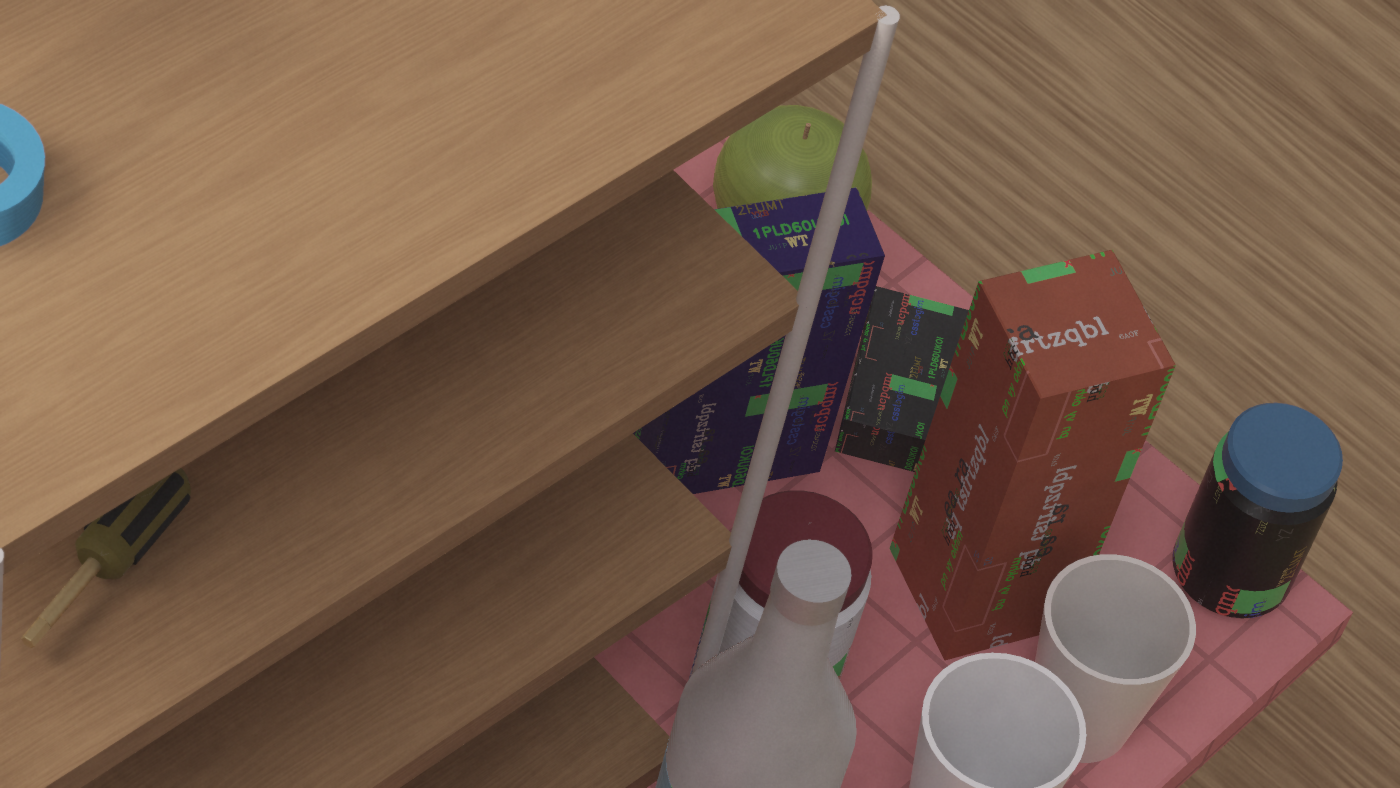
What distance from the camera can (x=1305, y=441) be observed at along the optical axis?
6.515 feet

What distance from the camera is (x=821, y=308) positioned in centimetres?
194.6

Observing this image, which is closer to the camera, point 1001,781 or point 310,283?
point 310,283

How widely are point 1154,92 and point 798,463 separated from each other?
4.065ft

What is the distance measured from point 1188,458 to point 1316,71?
1.331ft

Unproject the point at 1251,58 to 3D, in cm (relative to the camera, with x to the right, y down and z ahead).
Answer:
(43.1, -26.2, 326.0)

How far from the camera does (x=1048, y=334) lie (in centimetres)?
185.9

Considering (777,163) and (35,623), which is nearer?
(35,623)

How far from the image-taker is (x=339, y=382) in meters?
1.61

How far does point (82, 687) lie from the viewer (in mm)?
1510

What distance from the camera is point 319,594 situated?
154.8 cm

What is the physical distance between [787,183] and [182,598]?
0.62 meters

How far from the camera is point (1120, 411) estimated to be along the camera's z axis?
187.6 cm

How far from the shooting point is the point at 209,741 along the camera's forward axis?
5.592 ft

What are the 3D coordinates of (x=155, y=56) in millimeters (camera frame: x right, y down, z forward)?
(-191, -118, 1463)

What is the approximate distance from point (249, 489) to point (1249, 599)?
63.8 cm

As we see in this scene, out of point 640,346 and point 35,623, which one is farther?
point 640,346
